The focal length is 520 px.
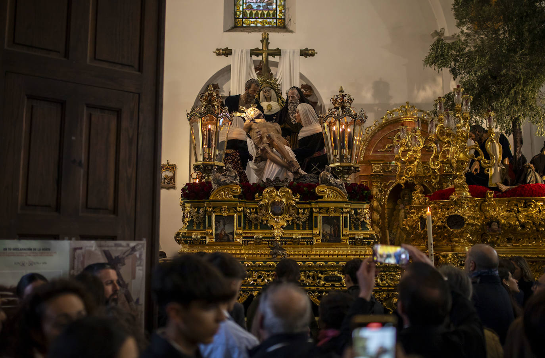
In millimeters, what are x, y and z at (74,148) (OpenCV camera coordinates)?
(-1191, -184, 3111)

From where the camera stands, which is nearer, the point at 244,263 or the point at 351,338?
the point at 351,338

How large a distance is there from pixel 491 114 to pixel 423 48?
766 cm

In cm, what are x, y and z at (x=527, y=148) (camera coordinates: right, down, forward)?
(611, -74, 1240)

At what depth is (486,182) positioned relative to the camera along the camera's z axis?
8656 millimetres

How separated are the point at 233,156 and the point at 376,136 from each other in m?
3.85

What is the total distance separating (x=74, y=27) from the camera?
3178 mm

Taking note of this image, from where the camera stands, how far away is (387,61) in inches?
566

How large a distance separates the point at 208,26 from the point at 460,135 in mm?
9219

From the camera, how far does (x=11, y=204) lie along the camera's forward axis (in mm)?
2906

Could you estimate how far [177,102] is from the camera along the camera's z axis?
46.0 feet

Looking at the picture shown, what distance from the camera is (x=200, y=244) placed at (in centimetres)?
621

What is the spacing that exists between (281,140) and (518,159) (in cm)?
418

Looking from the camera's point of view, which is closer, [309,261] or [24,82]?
[24,82]

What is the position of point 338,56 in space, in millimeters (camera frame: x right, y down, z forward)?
(1831, -3429, 14438)

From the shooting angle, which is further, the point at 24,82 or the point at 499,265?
the point at 499,265

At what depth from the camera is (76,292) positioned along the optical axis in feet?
6.33

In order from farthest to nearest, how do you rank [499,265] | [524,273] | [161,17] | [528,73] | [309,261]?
[528,73], [309,261], [524,273], [499,265], [161,17]

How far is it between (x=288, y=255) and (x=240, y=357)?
3.84 metres

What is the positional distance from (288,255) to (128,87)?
3280 millimetres

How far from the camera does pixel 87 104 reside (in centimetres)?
318

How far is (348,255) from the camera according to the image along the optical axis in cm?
607

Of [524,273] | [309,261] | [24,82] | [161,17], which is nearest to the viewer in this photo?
[24,82]
